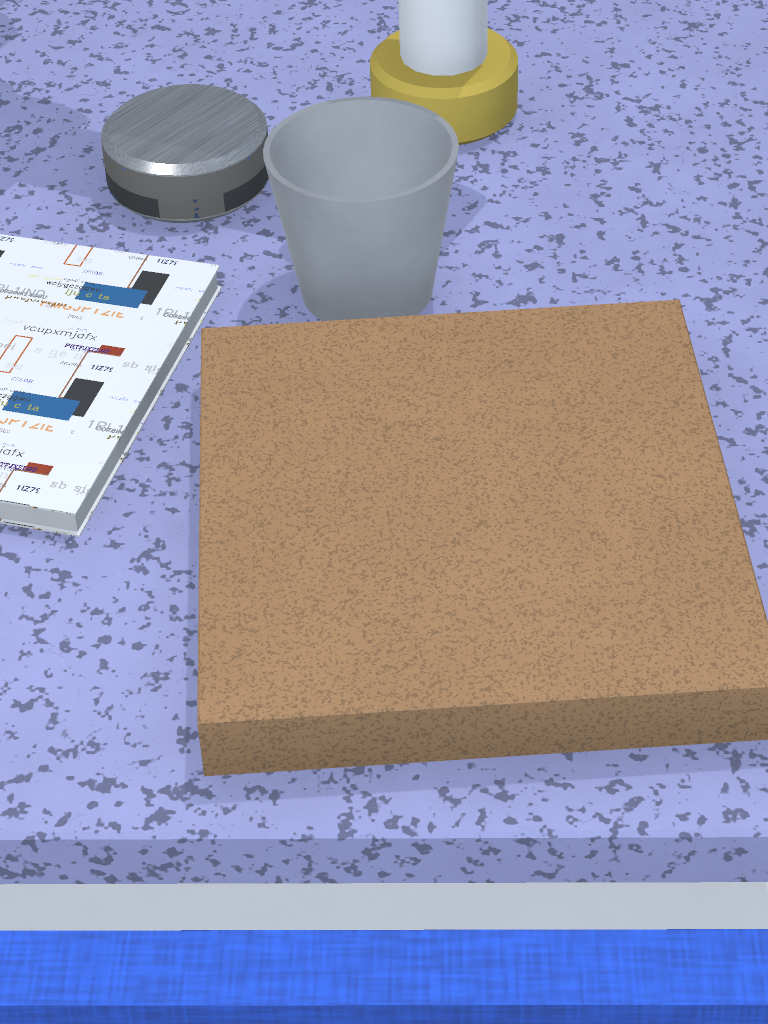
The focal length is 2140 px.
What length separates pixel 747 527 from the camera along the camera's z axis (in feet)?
2.956

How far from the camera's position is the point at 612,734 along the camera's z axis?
80.3cm

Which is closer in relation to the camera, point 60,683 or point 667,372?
point 60,683

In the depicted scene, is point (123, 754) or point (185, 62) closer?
point (123, 754)

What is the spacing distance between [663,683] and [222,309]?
0.338 m

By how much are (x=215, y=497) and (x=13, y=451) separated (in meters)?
0.108

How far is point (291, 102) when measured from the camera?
46.02 inches

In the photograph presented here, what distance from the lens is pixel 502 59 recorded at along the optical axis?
1.128 metres

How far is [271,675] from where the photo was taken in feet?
2.633

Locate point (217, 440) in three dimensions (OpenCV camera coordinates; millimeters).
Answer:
(-71, -30, 907)

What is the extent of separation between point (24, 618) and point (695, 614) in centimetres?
27.2

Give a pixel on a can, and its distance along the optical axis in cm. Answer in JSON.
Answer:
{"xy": [185, 153], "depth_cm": 106.8}

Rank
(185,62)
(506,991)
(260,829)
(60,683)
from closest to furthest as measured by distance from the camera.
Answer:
(506,991)
(260,829)
(60,683)
(185,62)

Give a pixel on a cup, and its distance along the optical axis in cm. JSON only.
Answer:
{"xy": [363, 235], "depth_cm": 96.4}

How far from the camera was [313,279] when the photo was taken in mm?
998

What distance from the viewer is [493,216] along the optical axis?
42.53 inches

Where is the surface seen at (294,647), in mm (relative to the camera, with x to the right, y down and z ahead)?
(-34, 52, 813)

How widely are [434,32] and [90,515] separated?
0.344 metres

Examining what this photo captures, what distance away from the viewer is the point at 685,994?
1.509 feet
